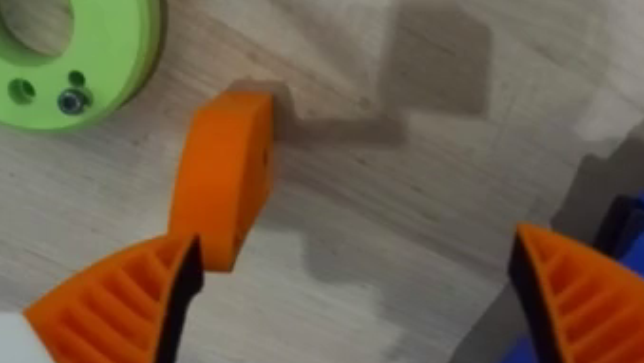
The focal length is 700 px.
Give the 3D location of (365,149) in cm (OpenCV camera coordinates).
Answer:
(1.8, -1.3, 27.9)

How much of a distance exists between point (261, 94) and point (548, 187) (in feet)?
0.40

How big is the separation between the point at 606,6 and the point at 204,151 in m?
0.15

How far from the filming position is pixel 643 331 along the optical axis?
0.371 ft

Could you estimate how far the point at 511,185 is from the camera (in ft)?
0.92

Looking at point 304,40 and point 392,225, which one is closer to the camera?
point 304,40

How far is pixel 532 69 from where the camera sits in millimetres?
264

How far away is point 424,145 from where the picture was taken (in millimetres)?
277

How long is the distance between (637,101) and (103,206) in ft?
0.72

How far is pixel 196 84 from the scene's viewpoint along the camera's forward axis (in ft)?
0.90

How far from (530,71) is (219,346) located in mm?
182

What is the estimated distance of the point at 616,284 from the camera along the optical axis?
123mm

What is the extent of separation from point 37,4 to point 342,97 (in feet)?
0.39

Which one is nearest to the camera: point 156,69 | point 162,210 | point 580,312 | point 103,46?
point 580,312

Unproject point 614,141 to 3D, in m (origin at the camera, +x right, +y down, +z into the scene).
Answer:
(0.115, -0.016, 0.271)

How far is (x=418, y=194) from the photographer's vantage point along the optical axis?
28.5cm

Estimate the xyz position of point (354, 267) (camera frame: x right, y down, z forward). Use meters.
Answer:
(0.014, 0.037, 0.299)

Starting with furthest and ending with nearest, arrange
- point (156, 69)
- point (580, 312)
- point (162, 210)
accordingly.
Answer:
point (162, 210)
point (156, 69)
point (580, 312)

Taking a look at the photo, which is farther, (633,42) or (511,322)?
(511,322)

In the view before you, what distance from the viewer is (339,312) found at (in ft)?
1.01

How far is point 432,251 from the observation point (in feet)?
0.96

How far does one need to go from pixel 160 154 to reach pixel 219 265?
96 mm

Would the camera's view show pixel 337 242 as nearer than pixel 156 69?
No
